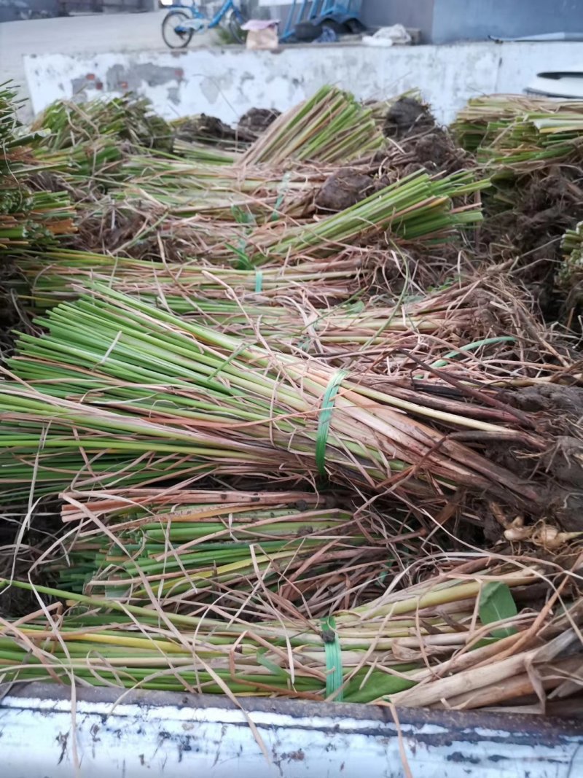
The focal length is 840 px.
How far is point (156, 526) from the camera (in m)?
0.937
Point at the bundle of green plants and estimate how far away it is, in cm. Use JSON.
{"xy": [226, 547], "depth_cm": 92.9}
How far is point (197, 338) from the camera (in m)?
1.099
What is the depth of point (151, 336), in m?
1.082
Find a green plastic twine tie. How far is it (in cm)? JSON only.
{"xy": [326, 419], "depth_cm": 93.7}
